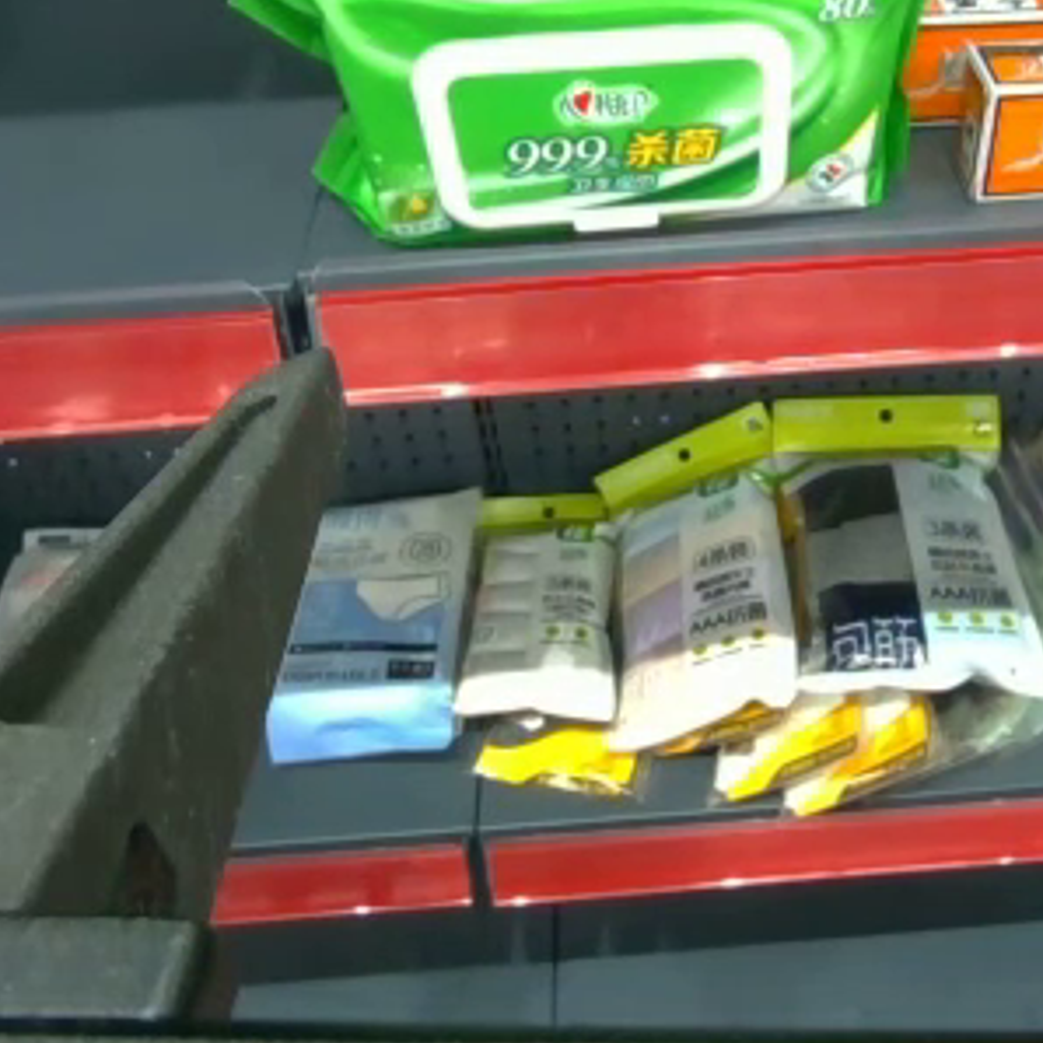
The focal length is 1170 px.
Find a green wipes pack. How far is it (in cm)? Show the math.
Position in the image: (610, 50)
Opposite edges: (339, 86), (914, 26)
Span in the image = sqrt((914 - 339)**2 + (86 - 26)**2) = 578 px
Real span ~ 17.5 cm
Depth = focal length * real span / span in the image = 1170 * 17.5 / 578 = 35.4 cm
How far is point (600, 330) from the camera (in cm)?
39.9
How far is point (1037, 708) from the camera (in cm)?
68.0
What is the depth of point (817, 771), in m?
0.685
